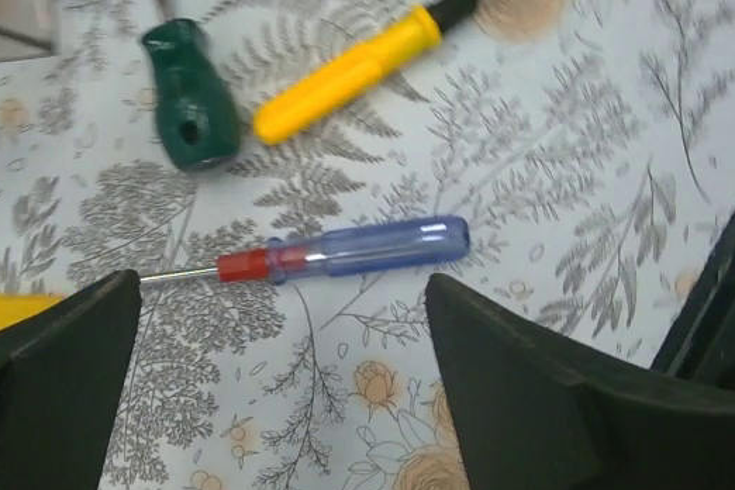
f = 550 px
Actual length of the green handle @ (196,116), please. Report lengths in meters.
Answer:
0.059 meters
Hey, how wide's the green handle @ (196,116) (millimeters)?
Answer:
27 millimeters
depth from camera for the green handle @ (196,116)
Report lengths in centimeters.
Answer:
20.7 centimeters
